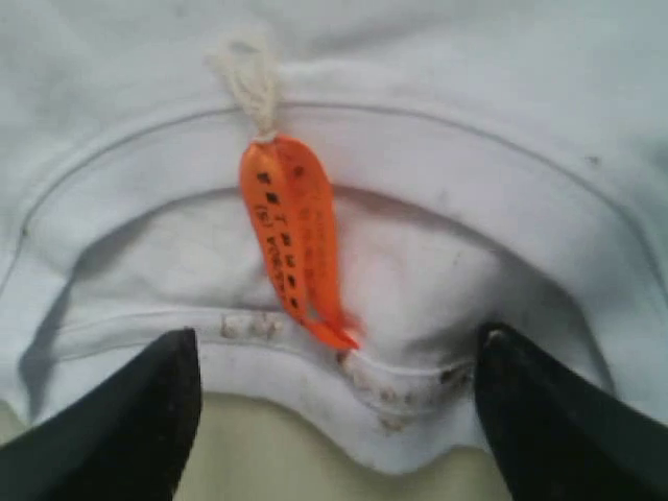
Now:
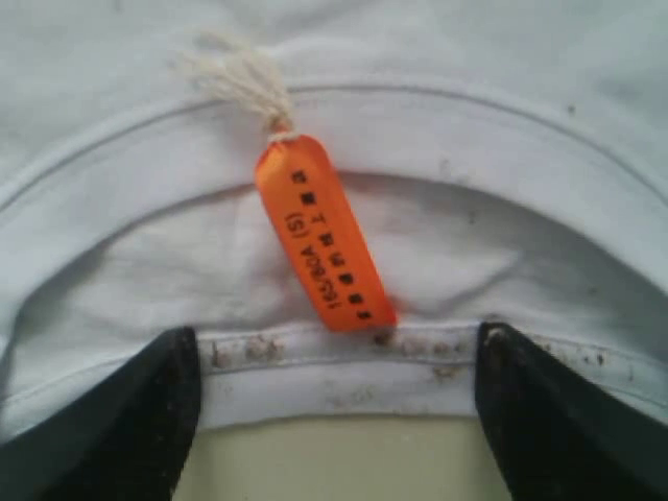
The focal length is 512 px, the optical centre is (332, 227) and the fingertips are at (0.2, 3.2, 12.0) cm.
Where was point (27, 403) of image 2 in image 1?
[75, 336]
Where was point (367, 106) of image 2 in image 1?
[375, 126]
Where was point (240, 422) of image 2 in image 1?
[242, 394]
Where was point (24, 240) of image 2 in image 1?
[89, 200]
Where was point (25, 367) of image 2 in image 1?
[77, 305]
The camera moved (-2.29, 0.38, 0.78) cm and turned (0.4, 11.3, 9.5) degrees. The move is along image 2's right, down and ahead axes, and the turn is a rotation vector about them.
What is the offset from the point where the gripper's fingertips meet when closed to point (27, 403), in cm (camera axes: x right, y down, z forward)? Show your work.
Same point in image 1: (75, 336)
Lens distortion: small
Corrected for the turn = (75, 336) rotated by (-0.4, -11.3, -9.5) degrees = (-41, 409)
Parallax in x = -41 - 27 = -68 px
Pixels from centre = -41 - 332 = -373 px
Depth = (focal length × move right - pixels from centre × move ahead) / parallax = (512 × (-2.29) - (-373) × 0.78) / (-68) = (-1172.48 - (-290.94)) / (-68) = -881.54 / (-68) = 13.0 cm
Right of the camera = (x - centre x) × depth / focal length = (27 - 332) × 13.0 / 512 = -7.7 cm
Down from the camera = (y - centre y) × depth / focal length = (403 - 227) × 13.0 / 512 = 4.5 cm
From the fingertips = (right, down, depth) - fingertips = (-7.7, 4.5, 13.0) - (0.2, 3.2, 12.0) = (-7.9, 1.3, 1.0) cm
Is that point where the fingertips would close? no
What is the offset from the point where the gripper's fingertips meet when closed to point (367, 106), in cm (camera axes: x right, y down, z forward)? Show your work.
Same point in image 1: (375, 126)
Lens distortion: small
Corrected for the turn = (375, 126) rotated by (-0.4, -11.3, -9.5) degrees = (257, 132)
Parallax in x = 257 - 367 = -110 px
Pixels from centre = 257 - 332 = -75 px
Depth = (focal length × move right - pixels from centre × move ahead) / parallax = (512 × (-2.29) - (-75) × 0.78) / (-110) = (-1172.48 - (-58.5)) / (-110) = -1113.98 / (-110) = 10.1 cm
Right of the camera = (x - centre x) × depth / focal length = (367 - 332) × 10.1 / 512 = 0.7 cm
Down from the camera = (y - centre y) × depth / focal length = (106 - 227) × 10.1 / 512 = -2.4 cm
From the fingertips = (right, down, depth) - fingertips = (0.7, -2.4, 10.1) - (0.2, 3.2, 12.0) = (0.5, -5.6, -1.9) cm
Is that point where the fingertips would close? no
